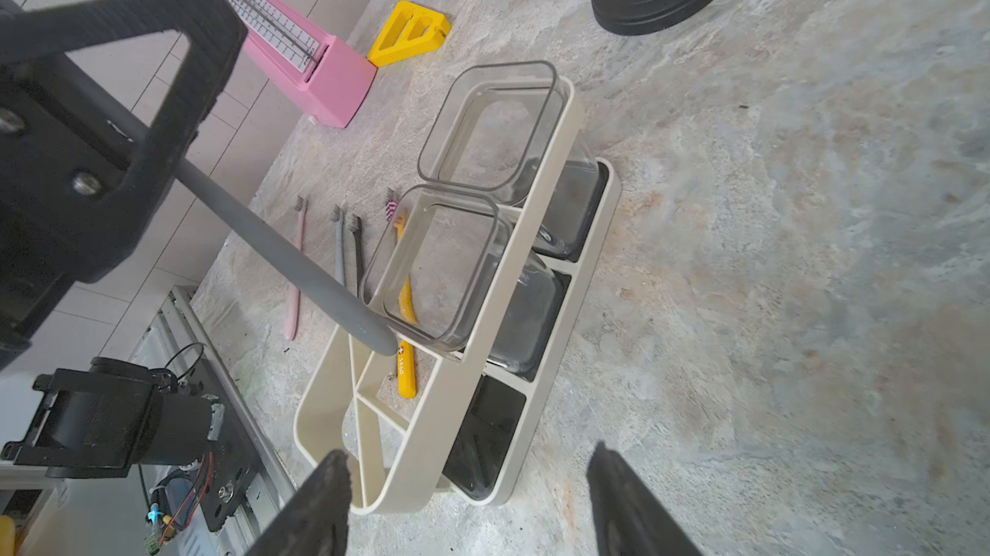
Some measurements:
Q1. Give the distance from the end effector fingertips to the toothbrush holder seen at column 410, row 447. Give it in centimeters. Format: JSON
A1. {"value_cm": 10.0}

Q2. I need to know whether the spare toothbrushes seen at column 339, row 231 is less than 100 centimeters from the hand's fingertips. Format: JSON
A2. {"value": true}

